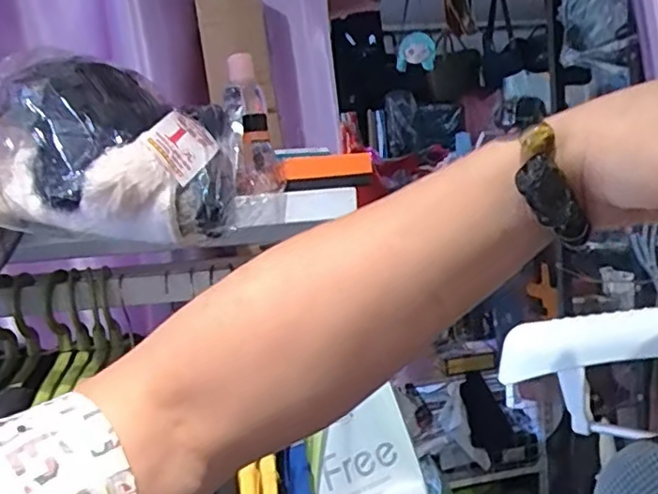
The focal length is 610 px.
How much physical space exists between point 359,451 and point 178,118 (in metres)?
0.372

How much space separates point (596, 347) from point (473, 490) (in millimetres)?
2324

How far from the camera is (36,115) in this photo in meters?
0.459

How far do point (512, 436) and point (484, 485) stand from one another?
230 millimetres

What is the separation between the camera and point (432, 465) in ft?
7.473

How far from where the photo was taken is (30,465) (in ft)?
0.781

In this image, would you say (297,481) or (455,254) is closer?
(455,254)

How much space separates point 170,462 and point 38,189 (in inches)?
10.69

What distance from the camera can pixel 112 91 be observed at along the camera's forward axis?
52.7 centimetres

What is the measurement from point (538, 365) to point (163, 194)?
0.974 ft

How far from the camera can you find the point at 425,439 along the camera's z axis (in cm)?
235.7

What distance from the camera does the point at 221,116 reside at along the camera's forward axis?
21.63 inches

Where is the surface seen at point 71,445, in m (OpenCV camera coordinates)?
(-0.106, 0.082, 0.250)

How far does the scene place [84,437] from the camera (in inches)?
9.98

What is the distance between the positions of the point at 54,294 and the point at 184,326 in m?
0.358

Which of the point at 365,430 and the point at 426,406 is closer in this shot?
the point at 365,430

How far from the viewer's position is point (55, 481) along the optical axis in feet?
0.785

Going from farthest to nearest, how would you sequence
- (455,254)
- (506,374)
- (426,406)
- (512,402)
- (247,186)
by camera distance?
(512,402) > (426,406) > (247,186) > (506,374) > (455,254)

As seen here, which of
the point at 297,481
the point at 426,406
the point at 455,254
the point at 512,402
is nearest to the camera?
the point at 455,254

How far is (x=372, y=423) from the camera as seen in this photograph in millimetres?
646

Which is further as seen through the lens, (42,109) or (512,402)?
(512,402)

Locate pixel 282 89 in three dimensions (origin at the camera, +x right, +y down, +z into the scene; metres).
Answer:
(-0.073, -0.244, 0.945)

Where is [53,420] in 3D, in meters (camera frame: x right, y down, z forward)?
(-0.117, 0.074, 0.259)
